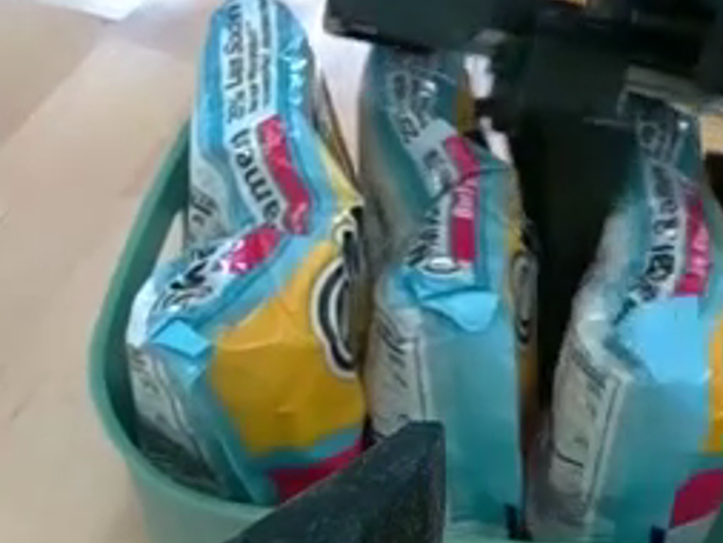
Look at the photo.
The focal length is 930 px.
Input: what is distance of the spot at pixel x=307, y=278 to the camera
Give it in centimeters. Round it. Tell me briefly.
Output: The distance from the camera to the spot at pixel x=307, y=278 is 17 centimeters.
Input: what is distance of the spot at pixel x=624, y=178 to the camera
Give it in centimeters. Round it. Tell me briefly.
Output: The distance from the camera to the spot at pixel x=624, y=178 is 21 centimeters.
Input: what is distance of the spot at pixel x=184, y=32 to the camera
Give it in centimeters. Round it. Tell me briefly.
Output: The distance from the camera to the spot at pixel x=184, y=32 is 44 centimeters.
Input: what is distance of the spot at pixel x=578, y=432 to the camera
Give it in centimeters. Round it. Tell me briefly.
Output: The distance from the camera to the spot at pixel x=578, y=432 is 19 centimeters.
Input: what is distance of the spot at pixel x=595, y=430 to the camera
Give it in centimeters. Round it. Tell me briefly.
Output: The distance from the camera to the spot at pixel x=595, y=430 is 18 centimeters.
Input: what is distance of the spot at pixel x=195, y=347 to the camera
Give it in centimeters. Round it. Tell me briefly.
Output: The distance from the camera to the spot at pixel x=195, y=347 is 16 centimeters.
